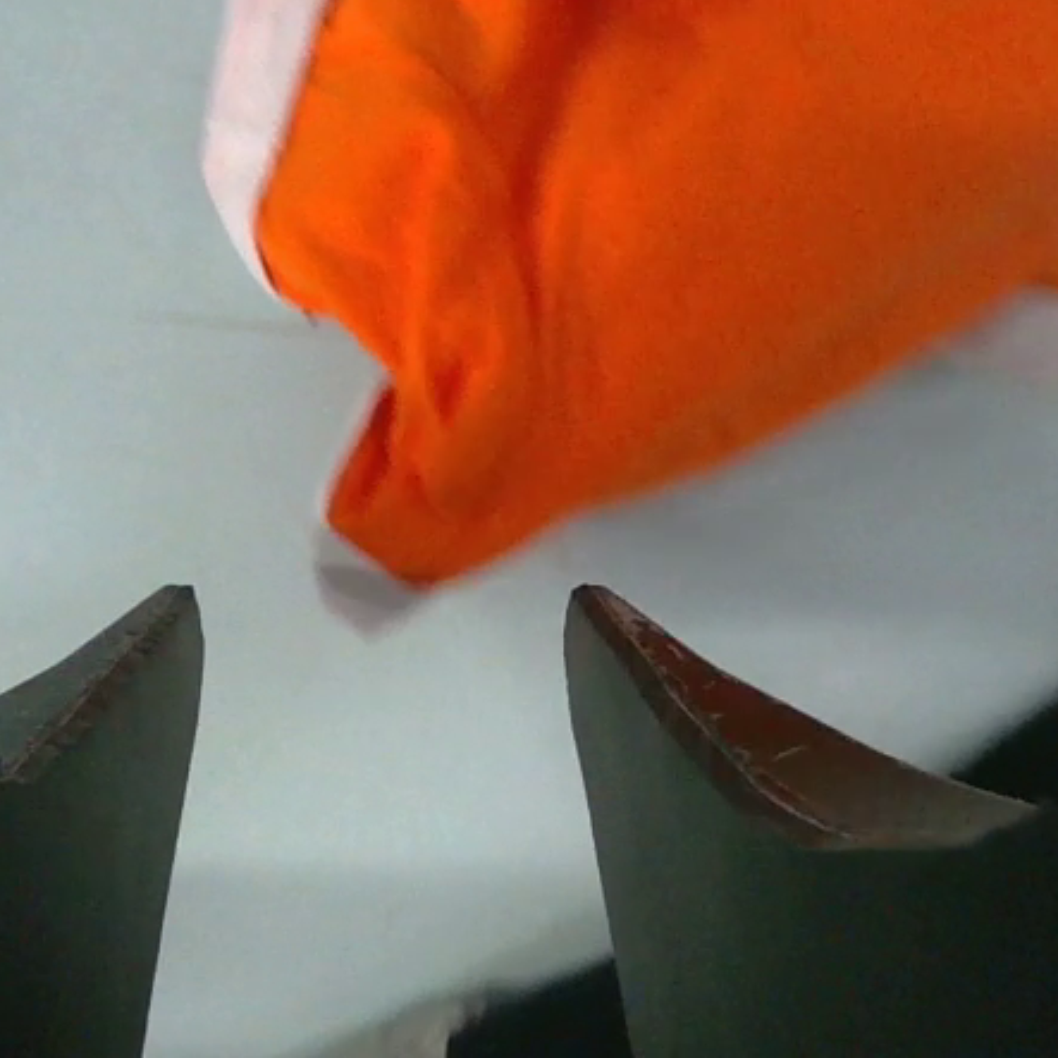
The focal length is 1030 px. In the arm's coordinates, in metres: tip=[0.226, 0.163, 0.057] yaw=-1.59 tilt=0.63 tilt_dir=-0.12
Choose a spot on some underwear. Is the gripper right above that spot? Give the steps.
Underwear: pixel (798, 173)
Spot straight below the gripper: (376, 575)
Offset right in the image ≈ 0.058 m
Offset up in the image ≈ 0.061 m
Image right, in the arm's axes = (cos(yaw), sin(yaw)) = (cos(-1.59), sin(-1.59)) = (-0.019, -1.000)
Image up, in the arm's axes = (-sin(yaw), cos(yaw)) = (1.000, -0.019)
Move = offset right × image right + offset up × image up = 0.058 × (-0.019, -1.000) + 0.061 × (1.000, -0.019) = (0.060, -0.059) m
Target = tip + move = (0.226, 0.163) + (0.060, -0.059) = (0.286, 0.104) m
Distance to move = √(0.060² + (-0.059)²) = 0.084 m
Lined up (within 0.02 m)? 0.084 ≥ 0.02, so no
